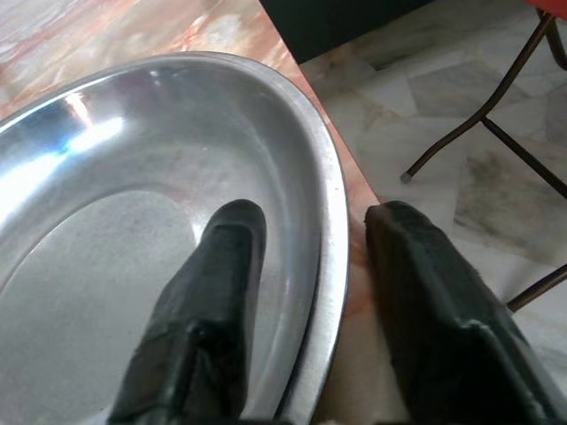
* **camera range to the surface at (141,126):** 16.5 centimetres
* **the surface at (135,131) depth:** 16.6 centimetres
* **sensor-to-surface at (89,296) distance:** 13.1 centimetres
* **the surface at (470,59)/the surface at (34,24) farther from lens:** the surface at (470,59)
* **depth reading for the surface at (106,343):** 11.8 centimetres
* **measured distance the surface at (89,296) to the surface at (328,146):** 10.4 centimetres
